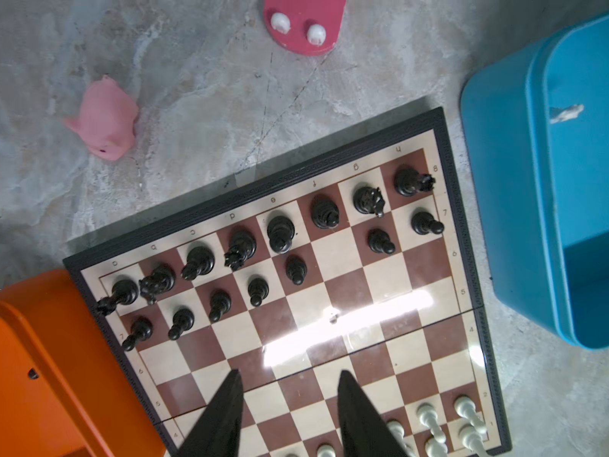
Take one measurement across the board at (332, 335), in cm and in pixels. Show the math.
True span ≈ 28.5 cm
Opposite edges: (146, 410), (477, 277)
Span in pixels = √((477 - 146)² + (410 - 277)²) = 357 px
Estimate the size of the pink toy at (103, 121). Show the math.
True span ≈ 3.9 cm
Opposite edges: (83, 141), (130, 97)
Span in pixels = √((130 - 83)² + (141 - 97)²) = 64 px
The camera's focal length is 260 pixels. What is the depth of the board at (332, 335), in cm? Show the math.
Depth = focal length × true span / span in pixels = 260 × 28.5 / 357 = 20.8 cm
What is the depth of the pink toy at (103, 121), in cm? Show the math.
Depth = focal length × true span / span in pixels = 260 × 3.9 / 64 = 15.8 cm
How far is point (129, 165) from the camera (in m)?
0.191
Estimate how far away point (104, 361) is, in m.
0.198
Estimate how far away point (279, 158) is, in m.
0.193
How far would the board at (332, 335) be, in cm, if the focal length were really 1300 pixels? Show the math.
Depth = focal length × true span / span in pixels = 1300 × 28.5 / 357 = 103.8 cm
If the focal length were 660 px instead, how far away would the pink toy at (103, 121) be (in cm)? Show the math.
Depth = focal length × true span / span in pixels = 660 × 3.9 / 64 = 40.2 cm
